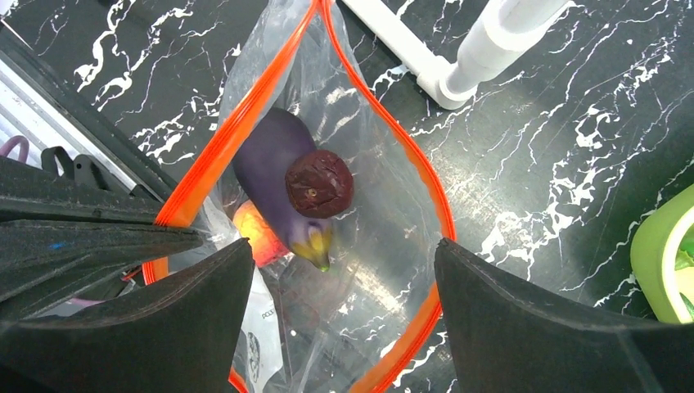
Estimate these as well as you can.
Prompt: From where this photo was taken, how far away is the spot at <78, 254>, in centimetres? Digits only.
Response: 11.4

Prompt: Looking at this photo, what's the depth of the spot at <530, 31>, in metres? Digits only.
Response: 0.177

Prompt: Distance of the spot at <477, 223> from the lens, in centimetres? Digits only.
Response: 36.1

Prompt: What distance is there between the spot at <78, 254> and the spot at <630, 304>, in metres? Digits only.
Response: 0.447

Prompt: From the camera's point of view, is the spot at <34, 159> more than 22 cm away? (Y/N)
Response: Y

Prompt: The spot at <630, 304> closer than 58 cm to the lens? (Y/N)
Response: Y

